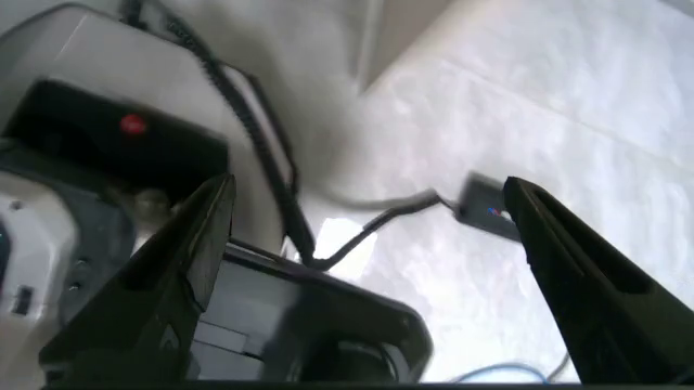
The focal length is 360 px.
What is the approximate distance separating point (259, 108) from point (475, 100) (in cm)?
46.3

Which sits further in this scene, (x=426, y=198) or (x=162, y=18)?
(x=426, y=198)

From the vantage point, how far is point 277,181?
0.507m

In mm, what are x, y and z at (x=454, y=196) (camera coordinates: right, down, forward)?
(237, 6, 760)

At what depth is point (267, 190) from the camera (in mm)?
510

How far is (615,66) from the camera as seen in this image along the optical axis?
0.746 metres

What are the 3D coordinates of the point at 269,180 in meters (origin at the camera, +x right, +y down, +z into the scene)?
(-0.106, -0.019, 0.506)

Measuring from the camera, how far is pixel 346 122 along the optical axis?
728 millimetres

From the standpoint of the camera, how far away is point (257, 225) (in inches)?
20.40

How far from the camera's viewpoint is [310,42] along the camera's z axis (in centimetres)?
69.6

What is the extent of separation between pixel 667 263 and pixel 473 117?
23.07 inches

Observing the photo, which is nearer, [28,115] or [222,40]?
[28,115]

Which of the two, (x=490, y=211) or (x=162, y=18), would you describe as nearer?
(x=162, y=18)

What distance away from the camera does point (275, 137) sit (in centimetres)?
50.7

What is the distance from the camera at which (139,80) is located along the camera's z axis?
1.512ft

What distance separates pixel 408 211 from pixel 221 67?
0.467m

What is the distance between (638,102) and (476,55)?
1.238ft

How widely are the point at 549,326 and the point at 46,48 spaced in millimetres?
1055

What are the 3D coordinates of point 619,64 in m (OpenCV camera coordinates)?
(0.586, -0.275, 0.746)

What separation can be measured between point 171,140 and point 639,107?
0.923m

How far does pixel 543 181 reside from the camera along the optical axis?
0.778 m
